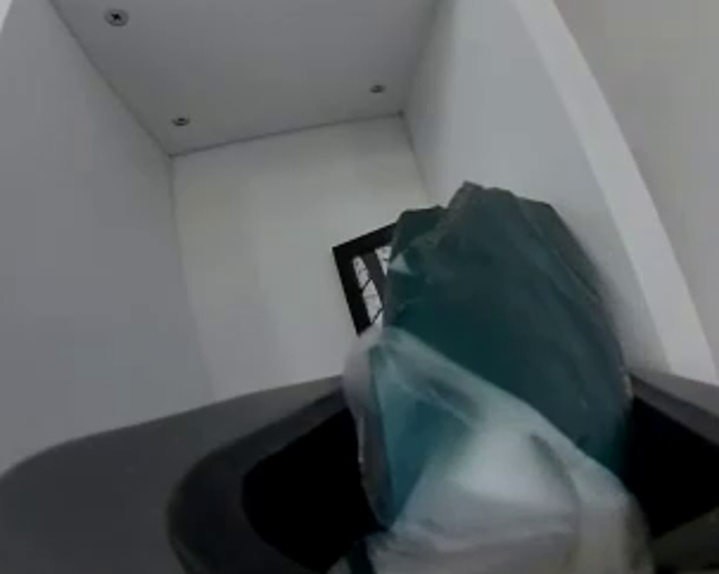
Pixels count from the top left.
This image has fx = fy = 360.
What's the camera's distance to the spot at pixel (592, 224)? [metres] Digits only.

0.148

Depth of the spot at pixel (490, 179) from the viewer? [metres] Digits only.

0.229

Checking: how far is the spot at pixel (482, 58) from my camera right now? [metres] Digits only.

0.186

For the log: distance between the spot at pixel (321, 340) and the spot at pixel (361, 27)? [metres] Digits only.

0.279

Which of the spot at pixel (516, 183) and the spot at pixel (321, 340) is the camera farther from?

spot at pixel (321, 340)

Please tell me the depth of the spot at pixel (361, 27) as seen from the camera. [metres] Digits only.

0.237

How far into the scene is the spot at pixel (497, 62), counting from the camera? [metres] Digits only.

0.174

